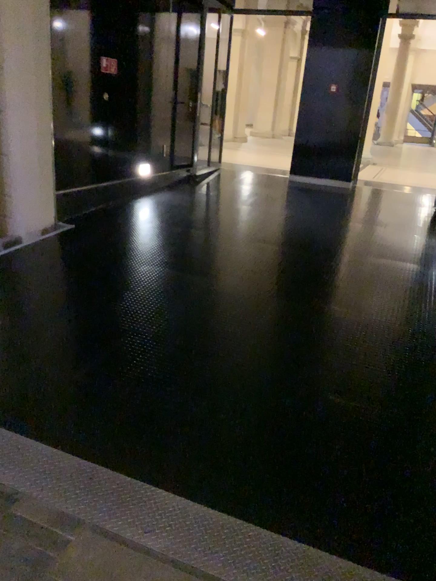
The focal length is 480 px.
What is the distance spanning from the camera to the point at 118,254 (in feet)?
14.5

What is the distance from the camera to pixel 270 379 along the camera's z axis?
2.76 meters

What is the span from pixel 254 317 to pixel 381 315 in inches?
37.3

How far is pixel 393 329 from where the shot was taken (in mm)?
3369

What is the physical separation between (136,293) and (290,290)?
4.02 ft

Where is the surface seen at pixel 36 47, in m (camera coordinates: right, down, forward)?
(-1.66, -2.18, 4.44)

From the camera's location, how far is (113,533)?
1.76 metres

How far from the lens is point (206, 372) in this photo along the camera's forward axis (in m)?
2.77

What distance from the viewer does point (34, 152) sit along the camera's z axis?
4.78 metres

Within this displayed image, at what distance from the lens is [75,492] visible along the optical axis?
1922 millimetres

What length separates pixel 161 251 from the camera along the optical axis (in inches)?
179

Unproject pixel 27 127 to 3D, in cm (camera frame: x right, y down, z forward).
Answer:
(-185, -153, 471)

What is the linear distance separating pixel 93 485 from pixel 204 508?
462 mm

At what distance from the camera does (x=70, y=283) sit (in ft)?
12.3

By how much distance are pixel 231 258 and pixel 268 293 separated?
0.74 metres

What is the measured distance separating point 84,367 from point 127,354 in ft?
0.89

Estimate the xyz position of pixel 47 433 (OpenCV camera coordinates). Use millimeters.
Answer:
(-778, 686, 2217)

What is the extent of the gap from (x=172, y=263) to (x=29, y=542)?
2.83 m
